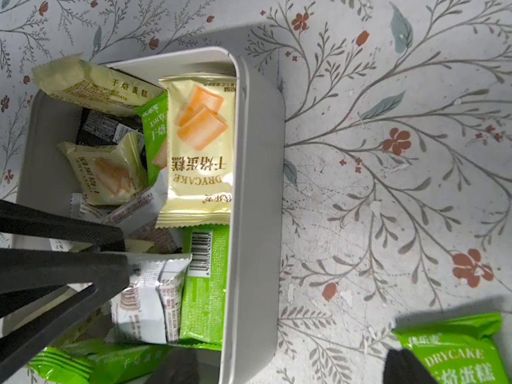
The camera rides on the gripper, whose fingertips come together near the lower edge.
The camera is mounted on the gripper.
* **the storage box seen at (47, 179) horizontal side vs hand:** left
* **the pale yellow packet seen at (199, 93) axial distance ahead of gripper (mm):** 127
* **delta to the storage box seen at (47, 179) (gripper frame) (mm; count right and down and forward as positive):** (-196, 37, 173)
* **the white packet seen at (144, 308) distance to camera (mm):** 198
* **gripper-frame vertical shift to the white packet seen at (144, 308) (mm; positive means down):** 66
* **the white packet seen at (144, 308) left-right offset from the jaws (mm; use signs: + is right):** -88
